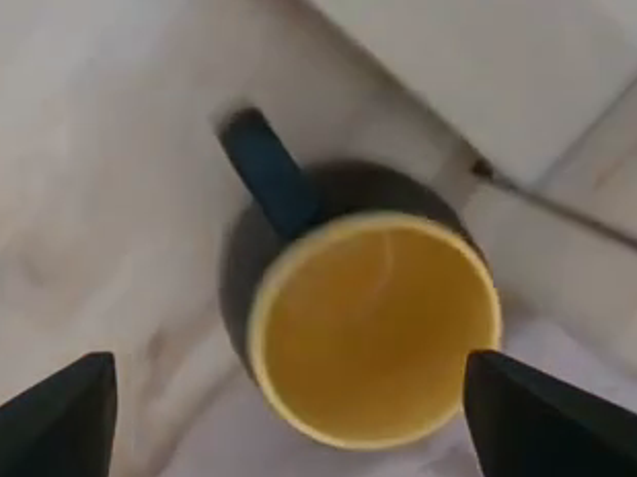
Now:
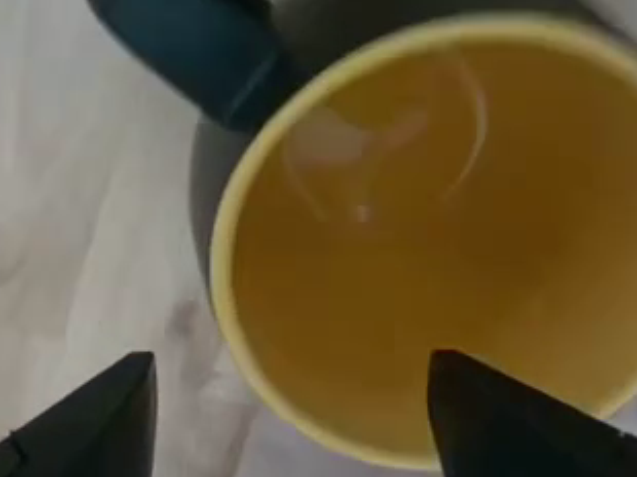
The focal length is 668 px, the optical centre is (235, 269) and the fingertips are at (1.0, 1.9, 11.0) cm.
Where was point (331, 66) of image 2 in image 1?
[338, 218]
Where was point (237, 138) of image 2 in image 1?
[278, 239]
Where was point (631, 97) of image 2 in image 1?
[474, 281]
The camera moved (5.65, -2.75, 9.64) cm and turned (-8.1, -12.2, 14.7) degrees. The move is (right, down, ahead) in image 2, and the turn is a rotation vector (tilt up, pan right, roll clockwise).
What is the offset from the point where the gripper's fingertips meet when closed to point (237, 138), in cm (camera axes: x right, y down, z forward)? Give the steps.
Same point in image 1: (278, 239)
Lens distortion: small
Without the rotation = (278, 239) rotated by (8.1, 12.2, -14.7) degrees = (404, 112)
Shift in x = 404 − 237 = 167 px
Pixels from centre = 404 − 235 = 169 px
Depth = (focal length × move right − pixels from centre × move ahead) / shift = (668 × 5.65 − 169 × 9.64) / 167 = (3774.2 − 1629.16) / 167 = 2145.04 / 167 = 12.8 cm
Right of the camera = (x − centre x) × depth / focal length = (237 − 235) × 12.8 / 668 = 0.0 cm
Down from the camera = (y − centre y) × depth / focal length = (138 − 269) × 12.8 / 668 = -2.5 cm
From the fingertips = (right, down, depth) − fingertips = (0.0, -2.5, 12.8) − (1.0, 1.9, 11.0) = (-1.0, -4.4, 1.8) cm
Is that point where the fingertips would close? no
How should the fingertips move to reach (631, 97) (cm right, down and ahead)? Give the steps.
Same point in image 1: (474, 281)
Lens distortion: small, but the parallax is too slight for a reliable depth
Depth ≈ 10.6 cm
Right of the camera = (x − centre x) × depth / focal length = (631 − 235) × 10.6 / 668 = 6.3 cm
Down from the camera = (y − centre y) × depth / focal length = (97 − 269) × 10.6 / 668 = -2.7 cm
From the fingertips = (right, down, depth) − fingertips = (6.3, -2.7, 10.6) − (1.0, 1.9, 11.0) = (5.3, -4.6, -0.4) cm
Is that point where the fingertips would close? no
